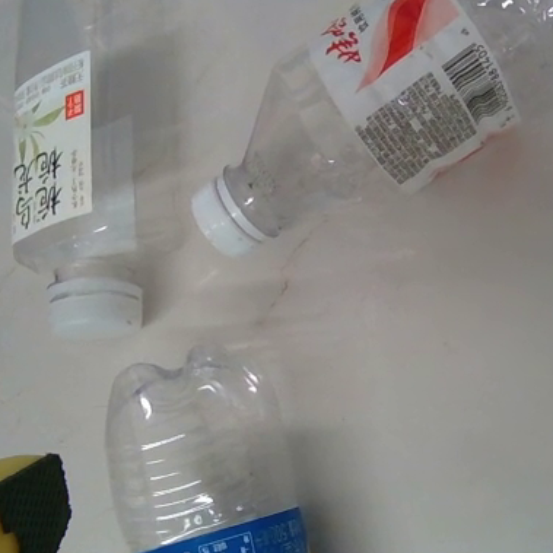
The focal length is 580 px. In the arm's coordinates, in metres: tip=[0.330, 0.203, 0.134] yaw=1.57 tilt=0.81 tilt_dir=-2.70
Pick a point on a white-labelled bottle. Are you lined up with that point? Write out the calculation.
White-labelled bottle: pixel (469, 43)
Where the gripper would land if lowered vertically: (485, 457)
Offset right in the picture: about 0.013 m (measured in the arm's xy plane; from this camera angle, the point appears left of the landing spot)
Offset up in the picture: about 0.121 m
Picture right, in the arm's axes = (cos(yaw), sin(yaw)) = (cos(1.57), sin(1.57)) = (0.001, 1.000)
Picture up, in the arm's axes = (-sin(yaw), cos(yaw)) = (-1.000, 0.001)
Move = offset right * picture right + offset up * picture up = 0.013 * (0.001, 1.000) + 0.121 * (-1.000, 0.001) = (-0.121, 0.013) m
Goal = tip + move = (0.330, 0.203) + (-0.121, 0.013) = (0.209, 0.216) m
Distance to move = sqrt((-0.121)^2 + 0.013^2) = 0.122 m
Lined up (within 0.02 m)? 0.122 >= 0.02, so no
